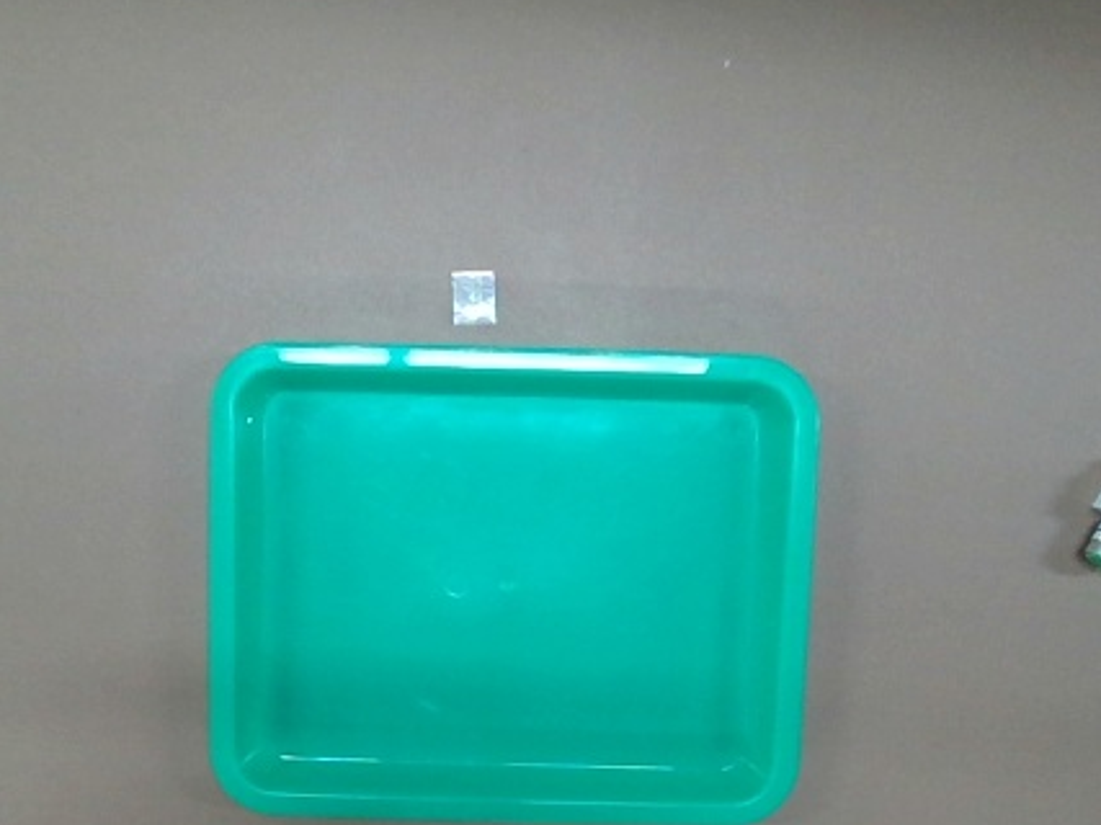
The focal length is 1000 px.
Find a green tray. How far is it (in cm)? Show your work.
Location: (511, 576)
Opposite edges: (212, 578), (807, 591)
Apparent size = sqrt((807 - 212)**2 + (591 - 578)**2) = 595 px
Physical size ~ 33.1 cm
Depth = focal length * physical size / apparent size = 1000 * 33.1 / 595 = 55.6 cm
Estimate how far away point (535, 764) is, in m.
0.596
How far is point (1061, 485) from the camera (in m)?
0.575
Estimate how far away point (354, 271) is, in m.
0.562
